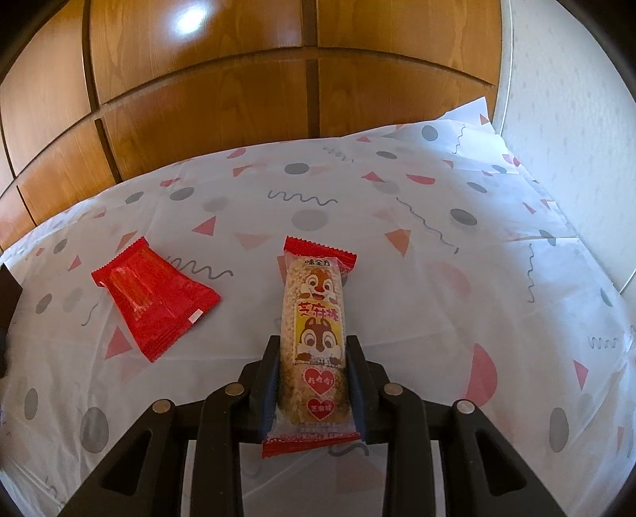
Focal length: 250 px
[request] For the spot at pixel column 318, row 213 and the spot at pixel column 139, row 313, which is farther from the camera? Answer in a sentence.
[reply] The spot at pixel column 318, row 213 is deeper.
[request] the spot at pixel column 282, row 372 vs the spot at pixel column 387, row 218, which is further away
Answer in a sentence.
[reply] The spot at pixel column 387, row 218 sits farther back.
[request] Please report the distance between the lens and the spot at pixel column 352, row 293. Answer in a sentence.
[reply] Its depth is about 0.149 metres.
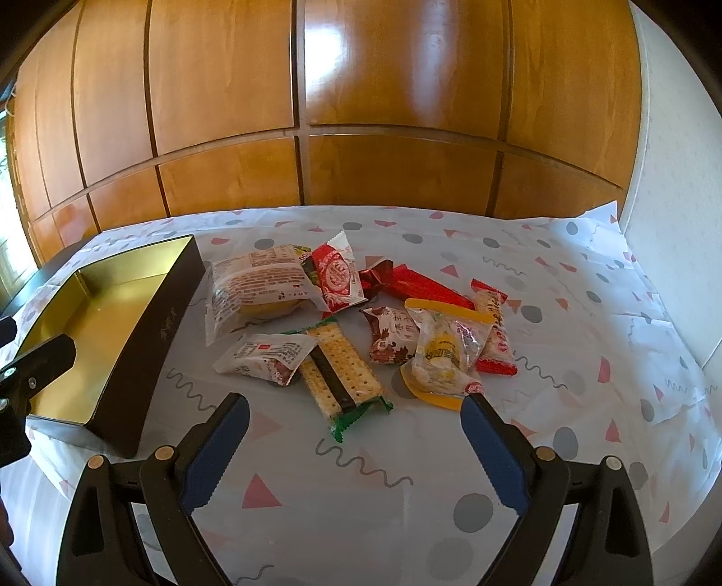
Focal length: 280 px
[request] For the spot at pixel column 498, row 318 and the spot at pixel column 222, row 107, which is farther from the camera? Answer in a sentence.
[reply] The spot at pixel column 222, row 107 is deeper.
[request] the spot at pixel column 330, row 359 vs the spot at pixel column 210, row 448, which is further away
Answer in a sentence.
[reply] The spot at pixel column 330, row 359 sits farther back.
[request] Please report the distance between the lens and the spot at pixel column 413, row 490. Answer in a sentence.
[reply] Its depth is about 0.149 metres.
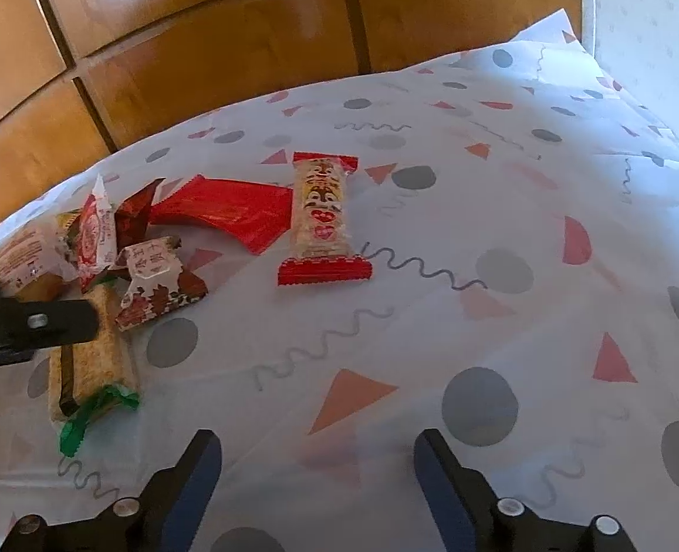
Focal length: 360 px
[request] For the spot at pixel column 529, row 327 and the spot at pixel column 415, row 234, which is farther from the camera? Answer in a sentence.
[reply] The spot at pixel column 415, row 234 is deeper.
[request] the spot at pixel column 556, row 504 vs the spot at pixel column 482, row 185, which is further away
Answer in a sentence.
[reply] The spot at pixel column 482, row 185 sits farther back.
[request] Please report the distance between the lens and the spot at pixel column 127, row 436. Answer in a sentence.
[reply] Its depth is about 0.130 metres.
